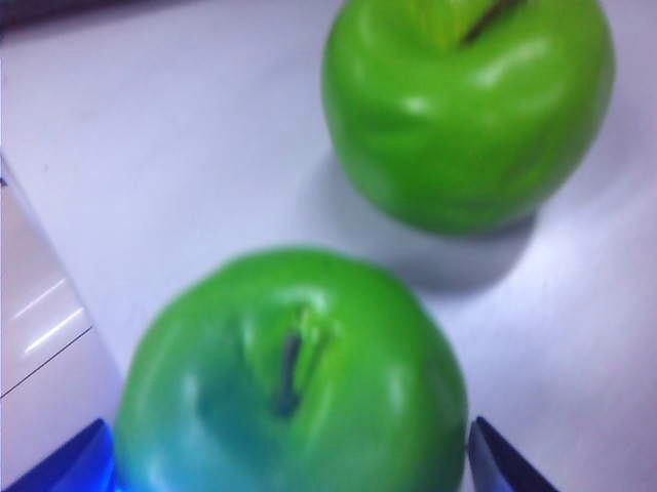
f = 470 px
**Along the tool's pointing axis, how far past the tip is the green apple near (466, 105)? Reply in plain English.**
Along the gripper's pointing direction, the green apple near (466, 105) lies ahead of the fingertips by 4.9cm.

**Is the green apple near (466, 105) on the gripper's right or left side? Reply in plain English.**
Relative to my fingers, the green apple near (466, 105) is on my right.

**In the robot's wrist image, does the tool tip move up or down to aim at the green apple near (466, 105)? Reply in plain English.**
To point right at the green apple near (466, 105), the image-frame shift for the gripper is up.

